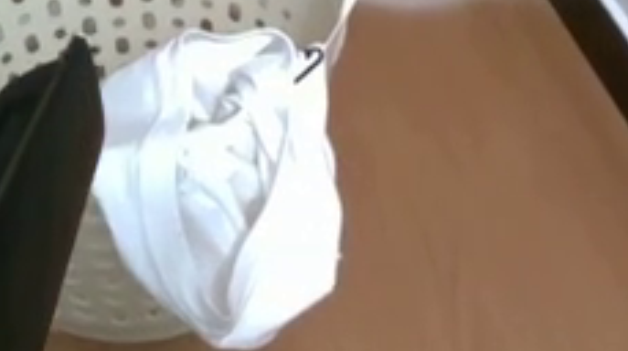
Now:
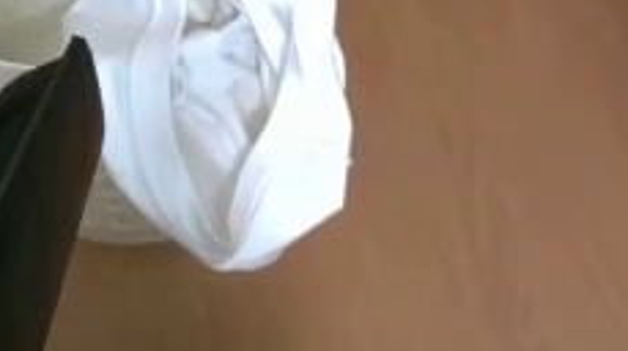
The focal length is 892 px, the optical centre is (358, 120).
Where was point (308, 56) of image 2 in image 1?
[302, 148]
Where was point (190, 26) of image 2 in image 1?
[195, 121]
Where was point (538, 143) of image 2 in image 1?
[517, 251]
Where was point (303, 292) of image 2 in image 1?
out of view
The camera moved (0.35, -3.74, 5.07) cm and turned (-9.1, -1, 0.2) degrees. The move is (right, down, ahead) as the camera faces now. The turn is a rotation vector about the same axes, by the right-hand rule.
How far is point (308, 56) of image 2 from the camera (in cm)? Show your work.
In image 1: (302, 148)
Lens distortion: small
Without the rotation = (302, 148) rotated by (9.1, 1, -0.2) degrees = (317, 6)
Parallax in y = 6 − 56 = -50 px
Pixels from centre = 6 − 120 = -114 px
Depth = (focal length × move down − pixels from centre × move ahead) ÷ parallax = (892 × (-3.74) − (-114) × 5.07) ÷ (-50) = (-3336.08 − (-577.98)) ÷ (-50) = -2758.1 ÷ (-50) = 55.2 cm
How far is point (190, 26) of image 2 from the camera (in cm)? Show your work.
In image 1: (195, 121)
Lens distortion: small
Without the rotation = (195, 121) rotated by (9.1, 1, -0.2) degrees = (209, -21)
Parallax in y = -21 − 26 = -47 px
Pixels from centre = -21 − 120 = -141 px
Depth = (focal length × move down − pixels from centre × move ahead) ÷ parallax = (892 × (-3.74) − (-141) × 5.07) ÷ (-47) = (-3336.08 − (-714.87)) ÷ (-47) = -2621.21 ÷ (-47) = 55.8 cm
